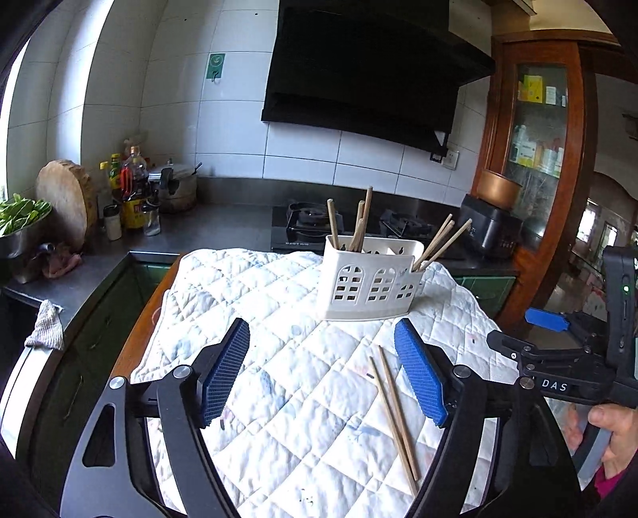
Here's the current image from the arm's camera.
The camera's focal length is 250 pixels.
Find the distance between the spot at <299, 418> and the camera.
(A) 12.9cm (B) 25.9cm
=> (B) 25.9cm
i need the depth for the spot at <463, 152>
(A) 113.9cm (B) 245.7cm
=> (A) 113.9cm
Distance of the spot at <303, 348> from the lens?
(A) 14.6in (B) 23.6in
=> (A) 14.6in
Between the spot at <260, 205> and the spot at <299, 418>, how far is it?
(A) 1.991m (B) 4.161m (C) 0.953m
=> (C) 0.953m
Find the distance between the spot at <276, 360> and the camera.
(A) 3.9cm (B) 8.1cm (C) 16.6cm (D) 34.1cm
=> (D) 34.1cm
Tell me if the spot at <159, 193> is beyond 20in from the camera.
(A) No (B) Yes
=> (B) Yes
